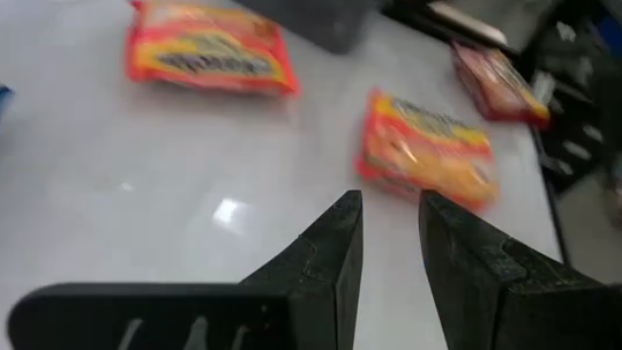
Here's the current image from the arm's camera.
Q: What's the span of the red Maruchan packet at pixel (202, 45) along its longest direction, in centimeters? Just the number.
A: 13.8
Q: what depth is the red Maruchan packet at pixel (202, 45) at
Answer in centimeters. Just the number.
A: 31.4
